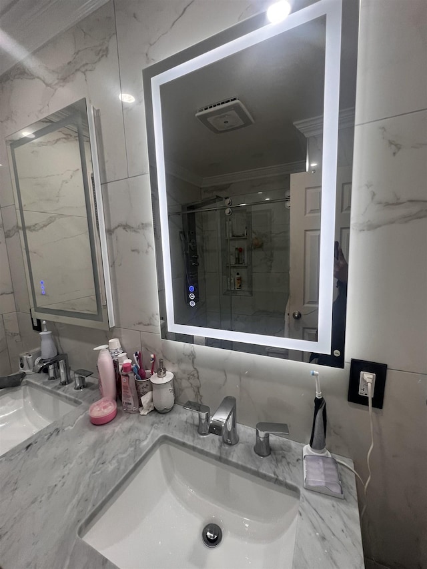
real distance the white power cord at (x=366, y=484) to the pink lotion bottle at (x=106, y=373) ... 81 cm
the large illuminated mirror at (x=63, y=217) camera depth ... 113 cm
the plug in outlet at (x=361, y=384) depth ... 70 cm
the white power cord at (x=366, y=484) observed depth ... 71 cm
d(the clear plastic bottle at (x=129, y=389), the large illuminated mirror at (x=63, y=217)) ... 72 cm
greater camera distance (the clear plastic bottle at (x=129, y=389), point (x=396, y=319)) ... the clear plastic bottle at (x=129, y=389)
